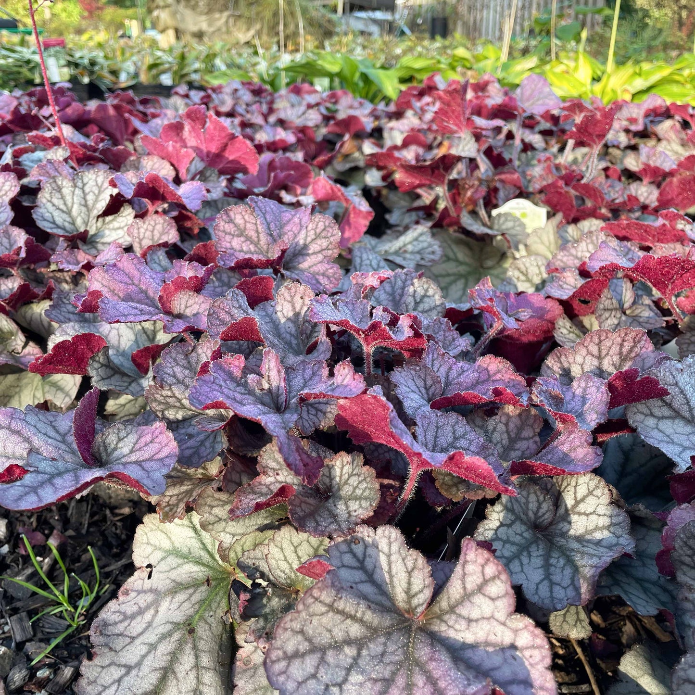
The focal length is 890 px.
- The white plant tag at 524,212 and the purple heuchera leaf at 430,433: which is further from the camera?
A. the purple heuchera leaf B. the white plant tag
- B
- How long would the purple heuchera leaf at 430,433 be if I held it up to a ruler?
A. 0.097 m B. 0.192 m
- A
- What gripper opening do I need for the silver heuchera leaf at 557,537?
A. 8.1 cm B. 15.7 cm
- A
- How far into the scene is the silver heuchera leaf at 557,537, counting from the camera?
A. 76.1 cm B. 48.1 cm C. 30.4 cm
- B
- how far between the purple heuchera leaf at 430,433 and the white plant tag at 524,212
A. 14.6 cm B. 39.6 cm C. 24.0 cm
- B
